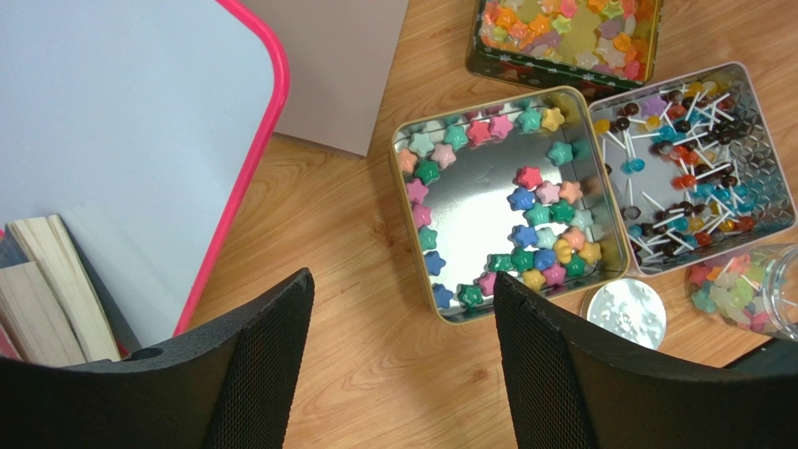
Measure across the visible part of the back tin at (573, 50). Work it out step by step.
True size: about 17.9 cm
Edge pixels: (467, 50), (656, 50)
Size in pixels = 656 - 467 = 189 px
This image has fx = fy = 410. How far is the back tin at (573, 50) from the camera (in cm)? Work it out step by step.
Depth = focal length * true size / size in pixels = 410 * 17.9 / 189 = 38.8 cm
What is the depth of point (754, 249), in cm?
36.4
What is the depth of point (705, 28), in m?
0.441
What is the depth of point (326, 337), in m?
0.390
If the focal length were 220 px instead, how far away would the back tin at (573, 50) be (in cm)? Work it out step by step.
Depth = focal length * true size / size in pixels = 220 * 17.9 / 189 = 20.8 cm
